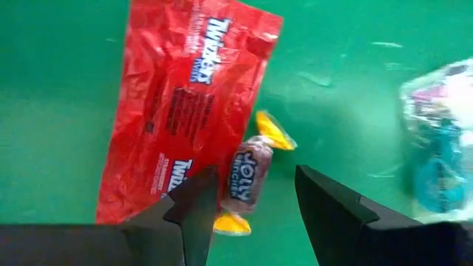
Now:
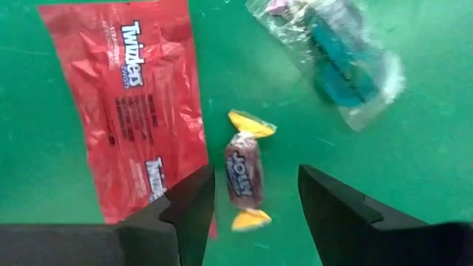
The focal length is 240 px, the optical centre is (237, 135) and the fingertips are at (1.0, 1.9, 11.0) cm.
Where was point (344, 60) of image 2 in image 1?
[453, 172]
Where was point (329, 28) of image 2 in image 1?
[458, 141]
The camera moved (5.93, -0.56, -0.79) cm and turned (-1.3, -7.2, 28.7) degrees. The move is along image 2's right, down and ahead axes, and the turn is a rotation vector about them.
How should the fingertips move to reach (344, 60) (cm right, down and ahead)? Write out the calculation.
Match in image 1: (453, 172)
Lens distortion: small
Corrected for the turn = (453, 172) rotated by (1.3, 7.2, -28.7) degrees = (503, 40)
Parallax in x = 503 − 344 = 159 px
Pixels from centre = 503 − 237 = 266 px
Depth = (focal length × move right − pixels from centre × move ahead) / parallax = (240 × 5.93 − 266 × (-0.79)) / 159 = (1423.2 − (-210.14)) / 159 = 1633.34 / 159 = 10.3 cm
Right of the camera = (x − centre x) × depth / focal length = (344 − 237) × 10.3 / 240 = 4.6 cm
Down from the camera = (y − centre y) × depth / focal length = (60 − 135) × 10.3 / 240 = -3.2 cm
From the fingertips = (right, down, depth) − fingertips = (4.6, -3.2, 10.3) − (1.0, 1.9, 11.0) = (3.6, -5.1, -0.7) cm
Would the fingertips close on that exact spot? no
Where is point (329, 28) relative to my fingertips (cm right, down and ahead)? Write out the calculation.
Match in image 1: (458, 141)
Lens distortion: small
Corrected for the turn = (458, 141) rotated by (1.3, 7.2, -28.7) degrees = (491, 6)
Parallax in x = 491 − 329 = 162 px
Pixels from centre = 491 − 237 = 254 px
Depth = (focal length × move right − pixels from centre × move ahead) / parallax = (240 × 5.93 − 254 × (-0.79)) / 162 = (1423.2 − (-200.66)) / 162 = 1623.86 / 162 = 10.0 cm
Right of the camera = (x − centre x) × depth / focal length = (329 − 237) × 10.0 / 240 = 3.8 cm
Down from the camera = (y − centre y) × depth / focal length = (28 − 135) × 10.0 / 240 = -4.5 cm
From the fingertips = (right, down, depth) − fingertips = (3.8, -4.5, 10.0) − (1.0, 1.9, 11.0) = (2.8, -6.4, -1.0) cm
Would the fingertips close on that exact spot? no
